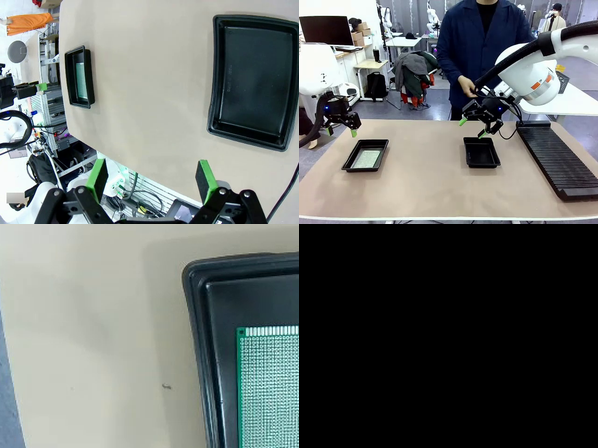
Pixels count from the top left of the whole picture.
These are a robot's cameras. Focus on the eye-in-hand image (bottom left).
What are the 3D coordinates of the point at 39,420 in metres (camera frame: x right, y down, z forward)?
(-0.082, 0.060, 0.277)

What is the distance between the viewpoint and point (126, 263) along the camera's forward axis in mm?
248

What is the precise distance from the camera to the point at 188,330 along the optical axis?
0.252 metres

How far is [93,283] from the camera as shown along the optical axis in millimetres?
253

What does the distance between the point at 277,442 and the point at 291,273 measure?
4.62 inches

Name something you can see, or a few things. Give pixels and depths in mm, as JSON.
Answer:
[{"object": "BCB", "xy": [296, 406], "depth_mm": 251}]

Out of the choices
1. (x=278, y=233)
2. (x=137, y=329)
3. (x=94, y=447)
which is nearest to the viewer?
(x=278, y=233)

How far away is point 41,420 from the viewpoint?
277 mm

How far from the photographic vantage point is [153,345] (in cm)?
25.7

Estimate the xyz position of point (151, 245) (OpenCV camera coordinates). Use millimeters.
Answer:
(1, -58, 244)

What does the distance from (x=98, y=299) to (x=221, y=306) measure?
79mm

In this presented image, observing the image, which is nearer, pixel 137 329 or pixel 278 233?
pixel 278 233

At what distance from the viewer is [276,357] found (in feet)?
0.809

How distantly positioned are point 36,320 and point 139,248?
0.279 ft

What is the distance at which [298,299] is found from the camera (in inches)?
9.36

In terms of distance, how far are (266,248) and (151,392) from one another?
0.121 metres

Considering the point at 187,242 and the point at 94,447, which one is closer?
the point at 187,242

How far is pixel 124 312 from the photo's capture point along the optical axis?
255mm
